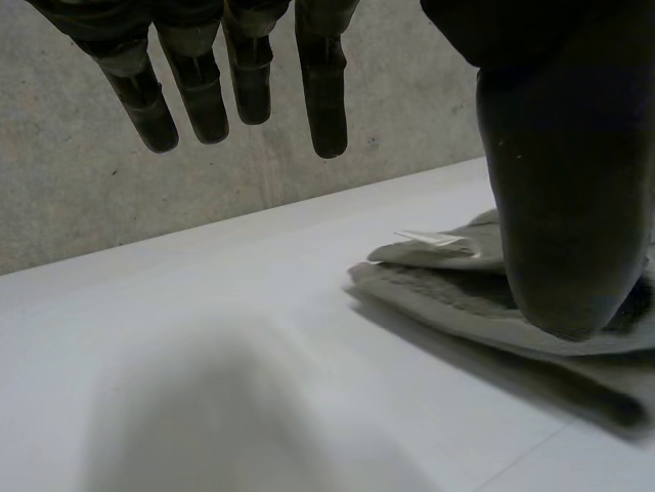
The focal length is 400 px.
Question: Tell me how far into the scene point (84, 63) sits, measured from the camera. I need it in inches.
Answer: 19.6 inches

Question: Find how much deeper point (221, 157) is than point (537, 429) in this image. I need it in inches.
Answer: 16.7 inches

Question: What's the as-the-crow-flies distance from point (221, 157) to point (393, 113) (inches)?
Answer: 12.8 inches

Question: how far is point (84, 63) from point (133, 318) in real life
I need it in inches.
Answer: 14.2 inches

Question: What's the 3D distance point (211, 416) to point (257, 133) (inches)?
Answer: 19.3 inches

